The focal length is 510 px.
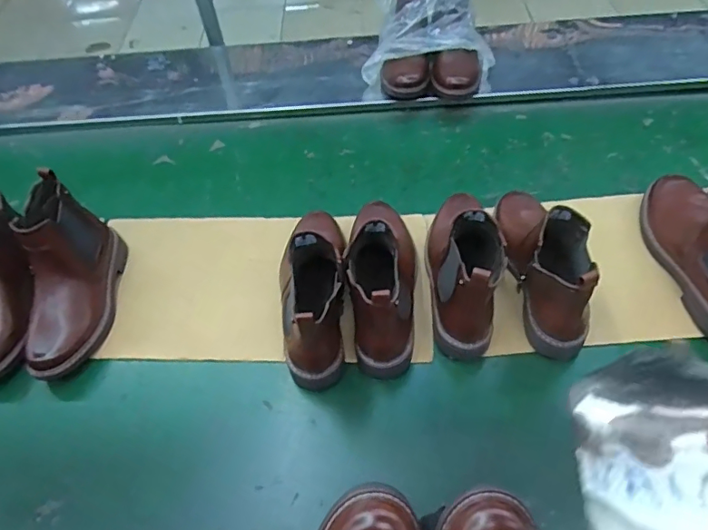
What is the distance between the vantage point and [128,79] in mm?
1160

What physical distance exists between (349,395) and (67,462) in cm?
34.9

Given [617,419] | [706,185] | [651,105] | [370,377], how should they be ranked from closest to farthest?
[617,419] < [370,377] < [706,185] < [651,105]

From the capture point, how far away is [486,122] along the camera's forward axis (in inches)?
37.14

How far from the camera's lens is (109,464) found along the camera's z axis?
24.15 inches

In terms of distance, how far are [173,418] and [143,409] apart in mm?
45

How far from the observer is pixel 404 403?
65.2 cm

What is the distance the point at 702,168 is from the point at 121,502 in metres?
0.99

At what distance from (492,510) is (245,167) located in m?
0.72

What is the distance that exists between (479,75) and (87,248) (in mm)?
723

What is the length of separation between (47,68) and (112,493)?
107.4 centimetres

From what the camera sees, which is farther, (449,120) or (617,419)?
(449,120)

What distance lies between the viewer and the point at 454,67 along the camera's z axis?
930mm

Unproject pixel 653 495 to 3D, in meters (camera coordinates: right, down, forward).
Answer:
(0.116, 0.090, 0.199)

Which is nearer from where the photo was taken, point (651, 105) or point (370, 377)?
point (370, 377)

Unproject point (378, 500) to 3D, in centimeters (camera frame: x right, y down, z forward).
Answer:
(1.8, 17.6, 38.3)

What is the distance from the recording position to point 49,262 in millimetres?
668

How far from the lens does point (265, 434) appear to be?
0.63 m

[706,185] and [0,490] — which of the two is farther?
[706,185]

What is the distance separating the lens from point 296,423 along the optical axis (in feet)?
2.06

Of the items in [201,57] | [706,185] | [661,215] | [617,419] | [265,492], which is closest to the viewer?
[617,419]

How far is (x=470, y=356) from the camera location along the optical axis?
26.49 inches

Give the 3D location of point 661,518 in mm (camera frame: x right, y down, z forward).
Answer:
(118, 98, 198)
